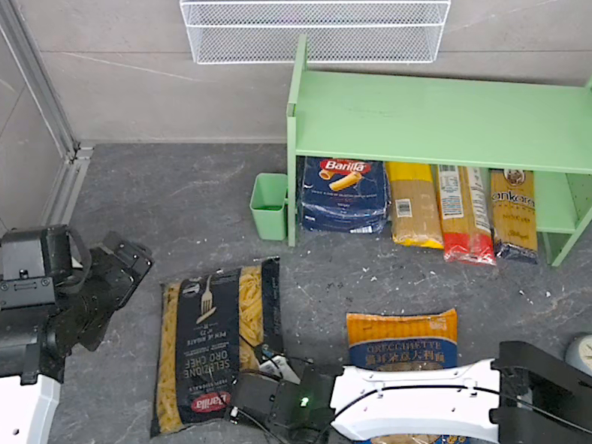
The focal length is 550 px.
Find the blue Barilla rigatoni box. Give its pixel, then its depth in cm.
(347, 194), 90.0 cm
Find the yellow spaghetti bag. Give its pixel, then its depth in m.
(413, 187), 0.955 m
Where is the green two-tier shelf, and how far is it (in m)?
(552, 130), 0.921 m
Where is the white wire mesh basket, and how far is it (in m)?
(353, 19), 0.900 m
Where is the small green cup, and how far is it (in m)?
(268, 200), 1.090 m
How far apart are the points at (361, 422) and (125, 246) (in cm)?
33.1
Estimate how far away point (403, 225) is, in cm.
89.1
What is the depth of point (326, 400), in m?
0.578
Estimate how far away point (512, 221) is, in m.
0.903
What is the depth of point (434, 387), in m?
0.516
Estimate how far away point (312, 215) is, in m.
0.887
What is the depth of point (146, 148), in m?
1.228
